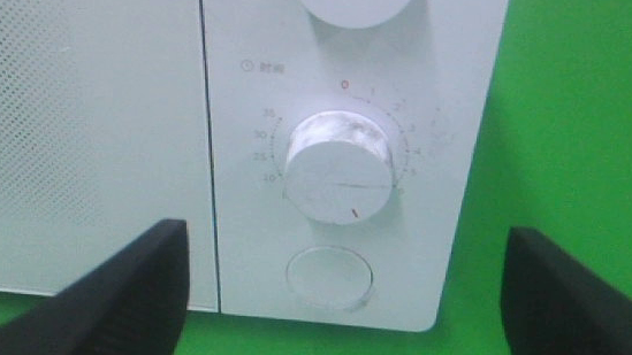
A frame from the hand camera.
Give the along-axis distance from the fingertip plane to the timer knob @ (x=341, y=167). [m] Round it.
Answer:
For the fingertips to be even with the timer knob @ (x=341, y=167), the arm must advance 0.07 meters.
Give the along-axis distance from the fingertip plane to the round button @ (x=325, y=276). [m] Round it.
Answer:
For the fingertips to be even with the round button @ (x=325, y=276), the arm must advance 0.10 meters.
